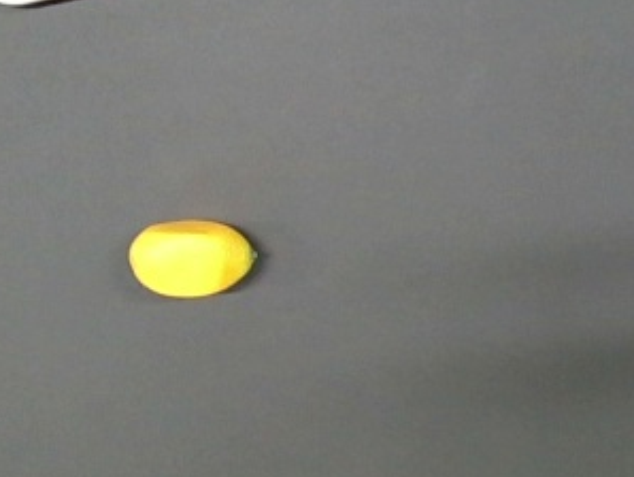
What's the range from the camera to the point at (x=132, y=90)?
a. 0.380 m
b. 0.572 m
b. 0.572 m
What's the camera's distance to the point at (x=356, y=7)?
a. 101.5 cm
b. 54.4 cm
b. 54.4 cm
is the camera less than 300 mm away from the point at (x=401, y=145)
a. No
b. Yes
a. No
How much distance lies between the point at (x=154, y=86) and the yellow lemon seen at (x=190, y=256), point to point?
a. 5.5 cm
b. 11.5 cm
b. 11.5 cm
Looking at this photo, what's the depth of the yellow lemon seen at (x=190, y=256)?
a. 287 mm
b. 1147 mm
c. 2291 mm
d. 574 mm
d. 574 mm
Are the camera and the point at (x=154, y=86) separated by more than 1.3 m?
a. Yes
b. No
b. No
